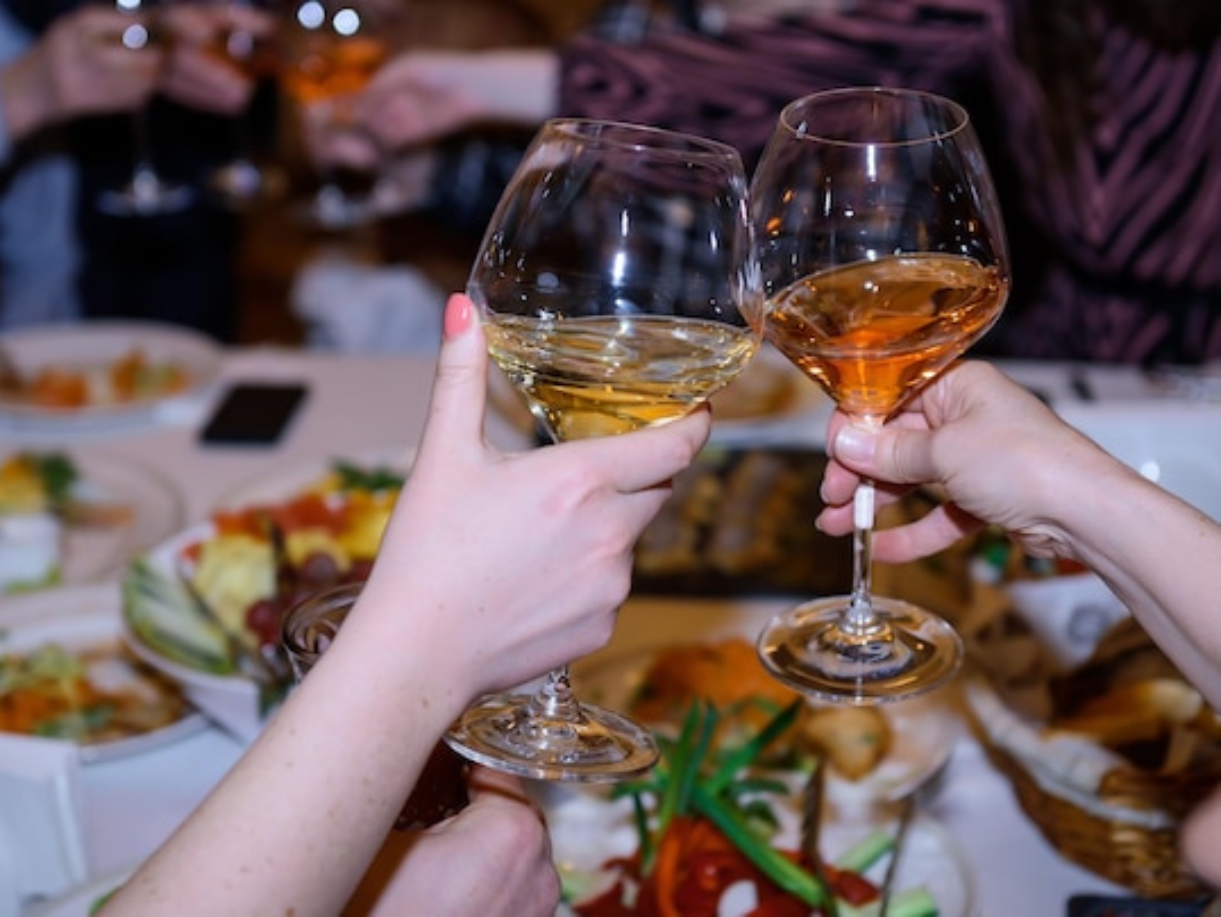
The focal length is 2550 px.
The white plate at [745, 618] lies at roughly 1.46 metres from the camera.
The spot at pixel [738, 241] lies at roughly 1.02 metres from the camera.
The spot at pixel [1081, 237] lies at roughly 1.94 metres from the camera.
